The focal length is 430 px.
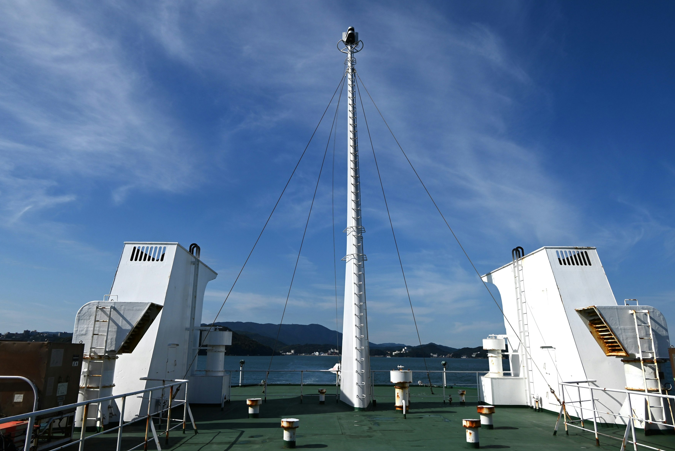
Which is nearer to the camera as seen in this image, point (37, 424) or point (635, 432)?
point (37, 424)

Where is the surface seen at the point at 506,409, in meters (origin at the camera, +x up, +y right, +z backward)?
(-6.06, 5.59, -14.10)

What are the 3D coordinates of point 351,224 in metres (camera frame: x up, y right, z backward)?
(0.02, 0.46, -14.45)

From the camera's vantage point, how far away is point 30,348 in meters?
8.47

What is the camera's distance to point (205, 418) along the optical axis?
12.4m

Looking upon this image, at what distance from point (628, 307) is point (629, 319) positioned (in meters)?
0.33

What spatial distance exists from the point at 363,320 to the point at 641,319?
7.39m

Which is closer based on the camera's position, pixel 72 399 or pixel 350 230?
pixel 72 399

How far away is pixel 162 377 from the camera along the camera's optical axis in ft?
42.1

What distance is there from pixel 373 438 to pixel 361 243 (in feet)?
20.0

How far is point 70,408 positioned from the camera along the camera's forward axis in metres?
8.11

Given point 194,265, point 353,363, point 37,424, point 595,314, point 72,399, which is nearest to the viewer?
point 37,424

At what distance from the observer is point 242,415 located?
42.0ft

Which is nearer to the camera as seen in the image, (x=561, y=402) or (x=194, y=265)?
(x=561, y=402)

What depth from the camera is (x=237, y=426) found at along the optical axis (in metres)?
11.1

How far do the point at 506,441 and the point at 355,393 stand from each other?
4906 millimetres

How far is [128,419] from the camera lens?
1155cm

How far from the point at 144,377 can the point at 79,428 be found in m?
1.82

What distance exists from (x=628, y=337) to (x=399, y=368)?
22.3 feet

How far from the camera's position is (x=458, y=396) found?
18568mm

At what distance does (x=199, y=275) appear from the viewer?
659 inches

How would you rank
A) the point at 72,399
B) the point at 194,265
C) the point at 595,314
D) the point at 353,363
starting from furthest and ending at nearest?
the point at 194,265 → the point at 353,363 → the point at 595,314 → the point at 72,399

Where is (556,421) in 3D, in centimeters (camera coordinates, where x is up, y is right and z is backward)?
(-485, 544, -1058)
